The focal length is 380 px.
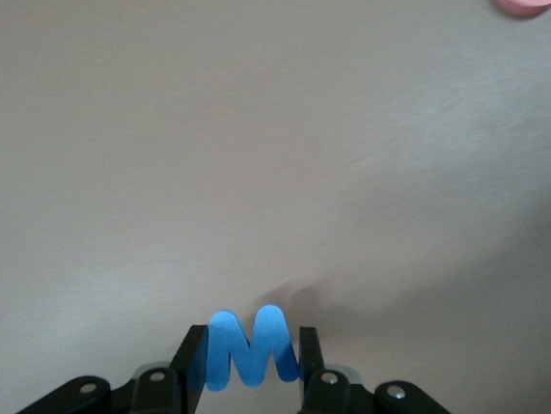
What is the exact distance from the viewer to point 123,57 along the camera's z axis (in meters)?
0.210

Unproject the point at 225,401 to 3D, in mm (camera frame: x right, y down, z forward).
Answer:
(-26, 99, 187)

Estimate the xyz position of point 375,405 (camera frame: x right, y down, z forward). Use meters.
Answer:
(0.029, 0.058, 0.107)

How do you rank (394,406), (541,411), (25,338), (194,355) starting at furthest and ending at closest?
(25,338) > (541,411) > (194,355) > (394,406)

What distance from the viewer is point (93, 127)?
0.209 meters

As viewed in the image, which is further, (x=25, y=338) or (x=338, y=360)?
(x=25, y=338)

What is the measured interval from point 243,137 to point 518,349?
169 mm

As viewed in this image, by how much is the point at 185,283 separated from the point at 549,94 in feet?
0.666

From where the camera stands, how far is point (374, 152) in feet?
0.618

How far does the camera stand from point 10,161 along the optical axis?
0.214 meters

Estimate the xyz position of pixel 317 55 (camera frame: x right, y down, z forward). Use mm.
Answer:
(22, -79, 197)

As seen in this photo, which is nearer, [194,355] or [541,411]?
[194,355]

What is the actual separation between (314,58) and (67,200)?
0.509ft

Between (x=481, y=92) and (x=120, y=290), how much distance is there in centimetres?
21.1

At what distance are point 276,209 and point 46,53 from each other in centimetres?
16.2

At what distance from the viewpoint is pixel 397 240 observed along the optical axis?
0.600ft

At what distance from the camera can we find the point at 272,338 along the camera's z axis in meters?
0.150

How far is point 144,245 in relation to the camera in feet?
0.654

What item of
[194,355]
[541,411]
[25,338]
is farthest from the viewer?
[25,338]

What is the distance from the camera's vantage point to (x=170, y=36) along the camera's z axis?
0.682 feet

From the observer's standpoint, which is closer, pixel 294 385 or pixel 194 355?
pixel 194 355

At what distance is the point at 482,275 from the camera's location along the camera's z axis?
0.177 m

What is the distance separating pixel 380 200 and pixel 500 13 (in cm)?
11.0
